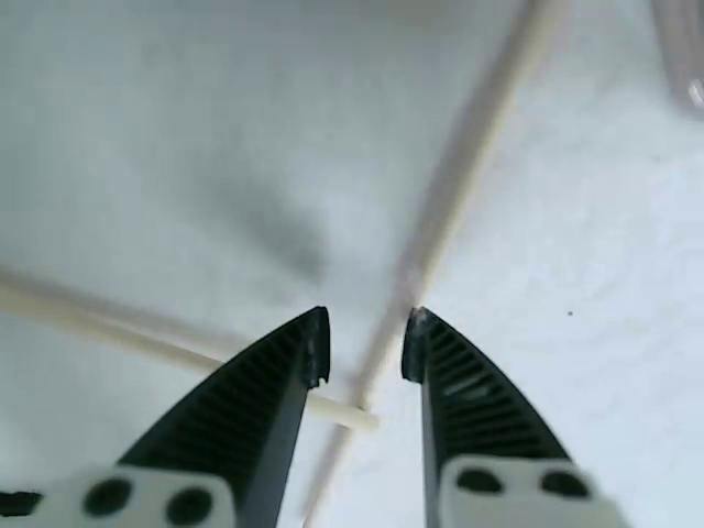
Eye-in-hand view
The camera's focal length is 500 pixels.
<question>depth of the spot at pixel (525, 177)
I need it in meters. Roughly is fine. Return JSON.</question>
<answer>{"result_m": 0.12}</answer>
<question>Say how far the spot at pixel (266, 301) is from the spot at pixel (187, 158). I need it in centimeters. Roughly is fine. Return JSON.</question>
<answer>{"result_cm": 4}</answer>
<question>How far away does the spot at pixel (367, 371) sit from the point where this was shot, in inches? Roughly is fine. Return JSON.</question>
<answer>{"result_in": 6}</answer>
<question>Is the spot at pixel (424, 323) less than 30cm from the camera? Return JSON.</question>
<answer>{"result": true}</answer>
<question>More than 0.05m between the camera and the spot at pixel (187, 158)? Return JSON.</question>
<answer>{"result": true}</answer>
